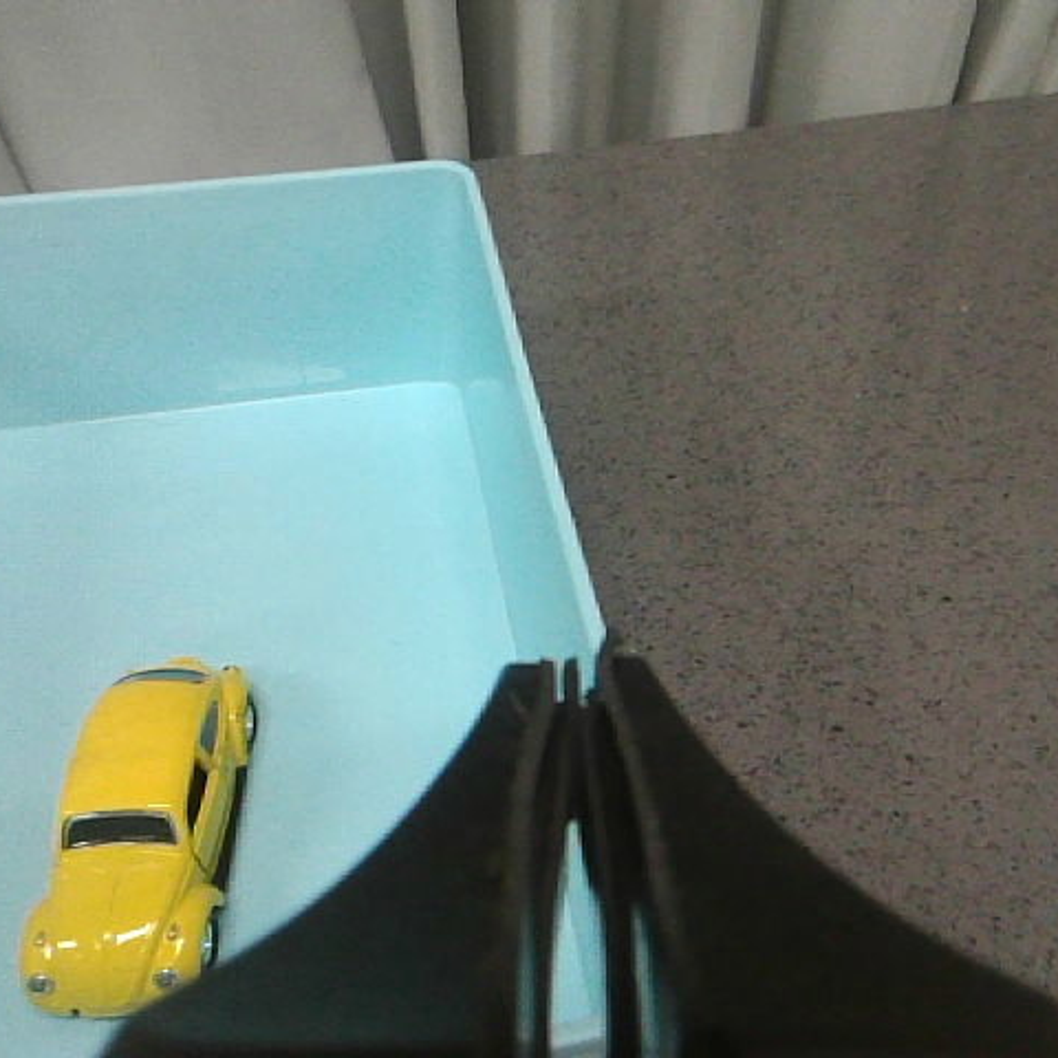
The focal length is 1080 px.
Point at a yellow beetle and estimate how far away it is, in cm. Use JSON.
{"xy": [122, 931], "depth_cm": 27.2}
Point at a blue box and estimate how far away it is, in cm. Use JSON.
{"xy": [221, 419], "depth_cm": 44.7}
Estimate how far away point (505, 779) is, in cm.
9.2
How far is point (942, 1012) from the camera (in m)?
0.058
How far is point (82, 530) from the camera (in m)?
0.405
